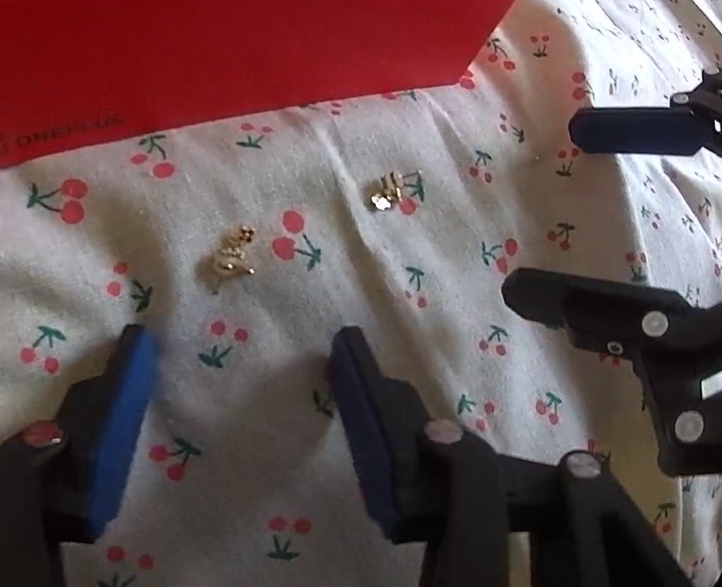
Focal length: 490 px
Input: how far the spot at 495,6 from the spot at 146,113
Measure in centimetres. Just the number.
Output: 11.8
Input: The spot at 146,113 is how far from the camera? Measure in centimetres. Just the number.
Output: 11.4
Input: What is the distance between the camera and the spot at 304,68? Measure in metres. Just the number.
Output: 0.129
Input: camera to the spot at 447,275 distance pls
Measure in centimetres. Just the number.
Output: 15.1
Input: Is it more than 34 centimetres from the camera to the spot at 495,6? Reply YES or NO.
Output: NO
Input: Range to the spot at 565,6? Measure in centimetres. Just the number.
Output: 20.8
